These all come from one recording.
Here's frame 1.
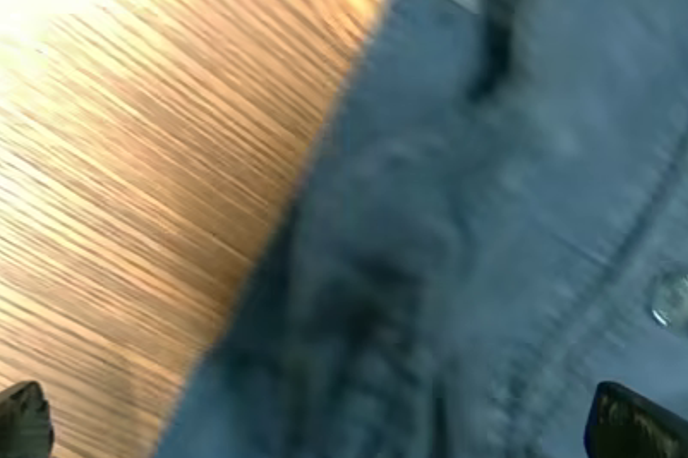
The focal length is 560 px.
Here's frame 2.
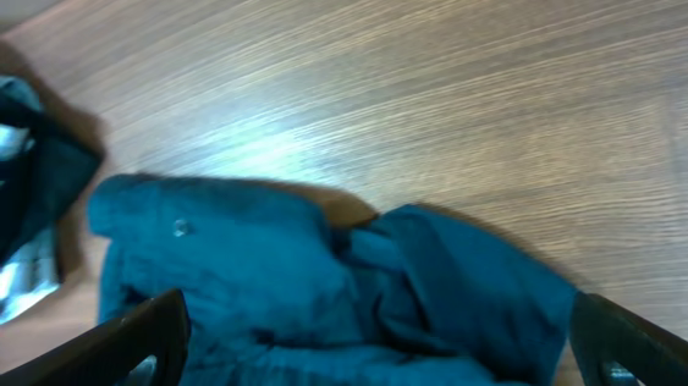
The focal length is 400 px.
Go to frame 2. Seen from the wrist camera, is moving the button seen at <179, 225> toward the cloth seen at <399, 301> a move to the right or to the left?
Right.
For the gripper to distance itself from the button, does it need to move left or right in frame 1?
Left.
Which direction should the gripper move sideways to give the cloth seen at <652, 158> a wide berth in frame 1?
Left.
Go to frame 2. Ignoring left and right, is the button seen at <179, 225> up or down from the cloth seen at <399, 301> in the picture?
Up.
